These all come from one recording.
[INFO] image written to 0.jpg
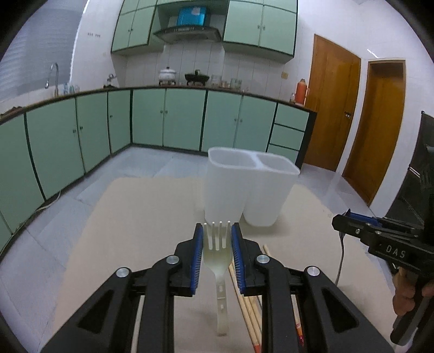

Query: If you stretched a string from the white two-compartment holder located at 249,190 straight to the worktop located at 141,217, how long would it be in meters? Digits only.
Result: 0.198
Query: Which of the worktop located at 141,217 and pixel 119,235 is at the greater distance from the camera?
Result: worktop located at 141,217
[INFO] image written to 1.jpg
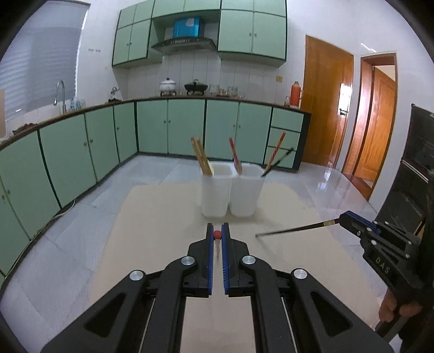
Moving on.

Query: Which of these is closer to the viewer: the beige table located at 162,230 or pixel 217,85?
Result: beige table located at 162,230
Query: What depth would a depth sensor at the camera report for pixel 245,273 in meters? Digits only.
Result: 0.073
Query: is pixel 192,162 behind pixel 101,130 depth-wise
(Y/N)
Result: Y
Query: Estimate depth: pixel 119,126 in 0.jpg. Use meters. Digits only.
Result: 1.556
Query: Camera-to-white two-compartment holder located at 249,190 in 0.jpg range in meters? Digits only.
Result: 0.258
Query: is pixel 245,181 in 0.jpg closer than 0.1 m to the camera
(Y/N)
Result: N
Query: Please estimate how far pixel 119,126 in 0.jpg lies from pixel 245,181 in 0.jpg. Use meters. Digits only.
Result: 1.859
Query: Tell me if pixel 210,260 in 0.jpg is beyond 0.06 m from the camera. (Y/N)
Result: Y
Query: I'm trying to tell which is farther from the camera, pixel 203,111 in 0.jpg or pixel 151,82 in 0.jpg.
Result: pixel 151,82 in 0.jpg
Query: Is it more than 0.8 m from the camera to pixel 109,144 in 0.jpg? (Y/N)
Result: Y
